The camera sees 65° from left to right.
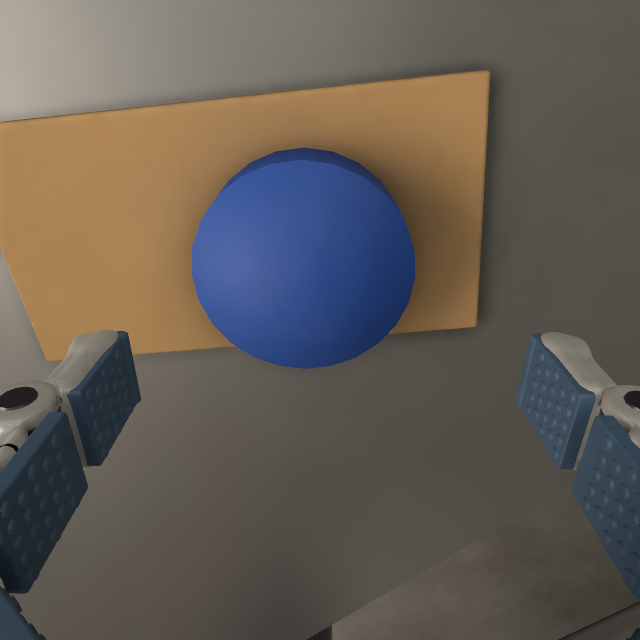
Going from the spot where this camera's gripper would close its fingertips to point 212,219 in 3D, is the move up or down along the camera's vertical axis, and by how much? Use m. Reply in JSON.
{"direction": "up", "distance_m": 0.053}

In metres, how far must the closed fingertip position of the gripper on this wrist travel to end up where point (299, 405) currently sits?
0.159

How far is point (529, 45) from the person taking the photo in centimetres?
20.7

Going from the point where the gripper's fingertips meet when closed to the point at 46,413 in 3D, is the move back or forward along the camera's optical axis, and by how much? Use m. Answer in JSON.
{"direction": "back", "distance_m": 0.035}

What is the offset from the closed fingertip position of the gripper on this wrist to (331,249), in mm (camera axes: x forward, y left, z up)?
(53, -2, 39)

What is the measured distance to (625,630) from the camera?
1.509 feet

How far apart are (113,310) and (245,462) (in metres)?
0.125

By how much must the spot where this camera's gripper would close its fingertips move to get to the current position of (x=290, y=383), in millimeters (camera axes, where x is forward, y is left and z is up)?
(147, 19, -24)

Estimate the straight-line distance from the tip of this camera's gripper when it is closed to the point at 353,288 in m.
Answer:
0.066

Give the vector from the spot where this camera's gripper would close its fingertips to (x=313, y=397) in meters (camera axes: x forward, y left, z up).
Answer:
(0.151, 0.006, -0.032)

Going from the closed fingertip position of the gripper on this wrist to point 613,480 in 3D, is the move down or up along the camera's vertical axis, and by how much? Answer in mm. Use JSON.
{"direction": "down", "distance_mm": 19}

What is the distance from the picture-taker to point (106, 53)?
209mm

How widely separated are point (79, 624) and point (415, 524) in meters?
0.279

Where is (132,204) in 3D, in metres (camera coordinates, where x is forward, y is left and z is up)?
(0.231, 0.086, 0.053)

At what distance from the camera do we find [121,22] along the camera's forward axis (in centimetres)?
20.4

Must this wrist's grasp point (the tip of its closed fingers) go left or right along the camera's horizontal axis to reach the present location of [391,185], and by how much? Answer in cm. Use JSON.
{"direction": "right", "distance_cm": 3.0}

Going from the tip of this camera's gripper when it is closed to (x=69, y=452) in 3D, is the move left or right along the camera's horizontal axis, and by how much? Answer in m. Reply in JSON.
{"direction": "left", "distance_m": 0.055}

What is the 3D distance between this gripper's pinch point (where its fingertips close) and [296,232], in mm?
70

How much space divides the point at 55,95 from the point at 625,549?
0.827 ft

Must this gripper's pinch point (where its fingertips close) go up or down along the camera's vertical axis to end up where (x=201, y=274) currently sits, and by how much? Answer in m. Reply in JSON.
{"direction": "up", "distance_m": 0.032}
